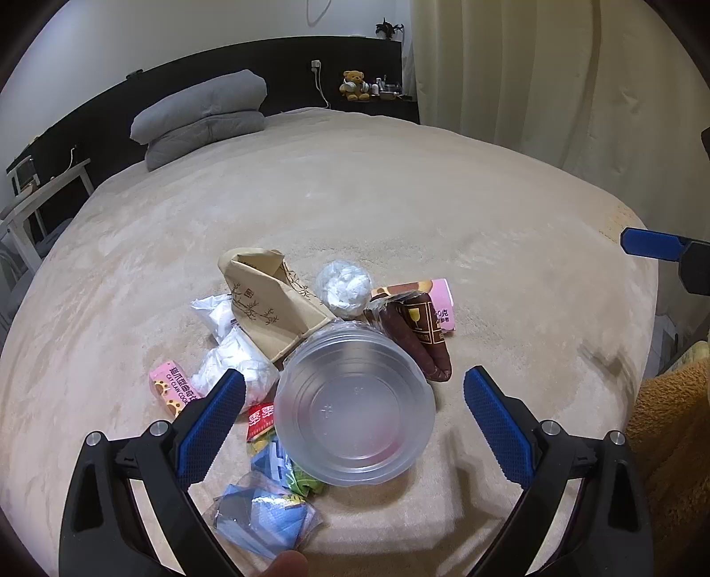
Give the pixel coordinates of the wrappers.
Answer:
[266,511]

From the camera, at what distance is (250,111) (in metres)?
1.054

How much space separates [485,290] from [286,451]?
21.9 cm

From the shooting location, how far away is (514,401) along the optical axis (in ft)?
0.264

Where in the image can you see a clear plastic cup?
(355, 409)

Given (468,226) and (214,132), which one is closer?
(468,226)

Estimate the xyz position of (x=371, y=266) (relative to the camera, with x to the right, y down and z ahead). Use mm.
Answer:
(15, -29, 269)

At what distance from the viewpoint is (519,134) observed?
1092 mm

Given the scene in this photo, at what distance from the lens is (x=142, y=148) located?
3.531 ft

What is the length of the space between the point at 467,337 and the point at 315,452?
0.155 metres

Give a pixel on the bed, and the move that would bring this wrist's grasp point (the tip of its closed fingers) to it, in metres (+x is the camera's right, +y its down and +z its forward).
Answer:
(400, 200), offset (0.063, -0.172, 0.243)

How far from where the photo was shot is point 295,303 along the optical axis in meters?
0.162

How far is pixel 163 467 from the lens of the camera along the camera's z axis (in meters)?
0.048

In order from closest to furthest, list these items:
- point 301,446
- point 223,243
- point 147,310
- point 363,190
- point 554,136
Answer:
point 301,446 → point 147,310 → point 223,243 → point 363,190 → point 554,136

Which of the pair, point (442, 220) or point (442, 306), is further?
point (442, 220)

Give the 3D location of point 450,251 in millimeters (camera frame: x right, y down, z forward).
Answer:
(103, -48, 284)

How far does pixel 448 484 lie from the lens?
0.128 meters

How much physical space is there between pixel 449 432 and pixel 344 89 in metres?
2.077

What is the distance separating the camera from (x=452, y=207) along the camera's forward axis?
36.0cm

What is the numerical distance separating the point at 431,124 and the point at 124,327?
205.7 cm
